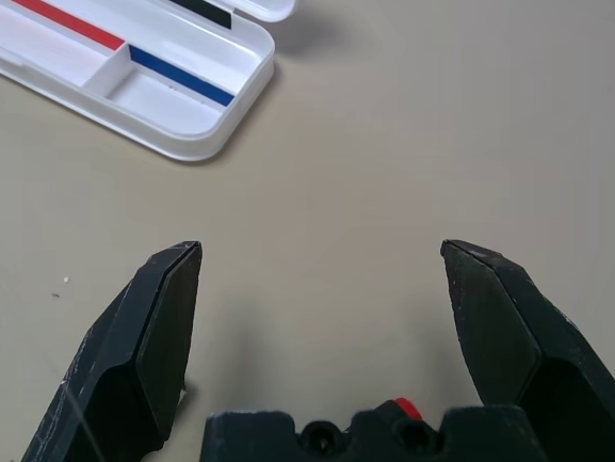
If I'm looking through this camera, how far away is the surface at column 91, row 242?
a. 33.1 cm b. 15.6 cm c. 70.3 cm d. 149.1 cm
b. 15.6 cm
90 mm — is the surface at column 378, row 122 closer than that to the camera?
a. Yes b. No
b. No
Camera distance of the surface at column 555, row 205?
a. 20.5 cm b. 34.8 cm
a. 20.5 cm
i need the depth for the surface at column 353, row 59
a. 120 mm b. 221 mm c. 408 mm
b. 221 mm
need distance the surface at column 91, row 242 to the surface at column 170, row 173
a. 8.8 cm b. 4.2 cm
b. 4.2 cm
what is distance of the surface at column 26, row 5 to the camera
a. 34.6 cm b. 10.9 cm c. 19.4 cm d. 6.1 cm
c. 19.4 cm
